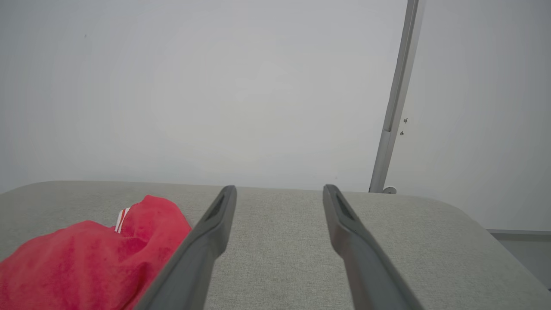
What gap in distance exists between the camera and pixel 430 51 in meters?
0.50

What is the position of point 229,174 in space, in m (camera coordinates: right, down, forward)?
(-0.139, 0.059, 0.642)

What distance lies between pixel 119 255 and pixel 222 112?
0.42m

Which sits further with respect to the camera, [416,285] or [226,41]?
[226,41]

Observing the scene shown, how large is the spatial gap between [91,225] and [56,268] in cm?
5.4

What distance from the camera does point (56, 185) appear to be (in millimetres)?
483

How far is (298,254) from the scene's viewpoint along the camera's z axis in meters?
0.29

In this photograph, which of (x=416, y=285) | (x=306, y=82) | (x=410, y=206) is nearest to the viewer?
(x=416, y=285)

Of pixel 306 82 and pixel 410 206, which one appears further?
pixel 306 82

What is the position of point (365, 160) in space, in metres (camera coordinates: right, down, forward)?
(0.259, 0.016, 0.610)

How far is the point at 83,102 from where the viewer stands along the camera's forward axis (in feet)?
1.87

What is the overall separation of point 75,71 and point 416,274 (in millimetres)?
854

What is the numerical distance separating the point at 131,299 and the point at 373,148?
594 mm

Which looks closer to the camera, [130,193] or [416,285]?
[416,285]

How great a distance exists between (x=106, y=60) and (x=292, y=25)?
47.8cm

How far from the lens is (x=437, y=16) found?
18.31 inches

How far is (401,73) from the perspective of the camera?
1.689ft

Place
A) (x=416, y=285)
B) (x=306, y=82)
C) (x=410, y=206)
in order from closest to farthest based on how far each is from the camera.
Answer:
(x=416, y=285)
(x=410, y=206)
(x=306, y=82)

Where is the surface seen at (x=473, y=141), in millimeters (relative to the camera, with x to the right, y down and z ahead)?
(557, -37, 581)

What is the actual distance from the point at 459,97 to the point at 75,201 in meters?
0.93

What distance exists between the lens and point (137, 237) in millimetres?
243

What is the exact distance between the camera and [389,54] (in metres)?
0.50

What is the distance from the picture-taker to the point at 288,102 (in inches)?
21.84
